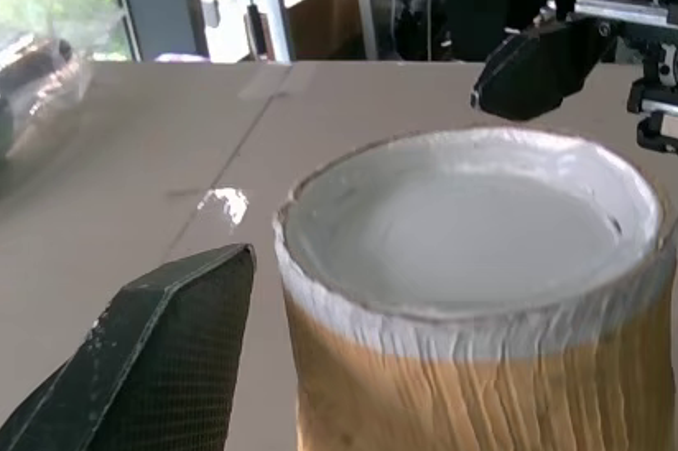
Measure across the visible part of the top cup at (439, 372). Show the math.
Actual size ≈ 5.2 cm
Endpoints: (297, 373), (672, 371)
Apparent size = √((672 - 297)² + (373 - 371)²) = 375 px
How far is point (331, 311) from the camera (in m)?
0.080
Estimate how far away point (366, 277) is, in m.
0.083
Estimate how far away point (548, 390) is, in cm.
7.7
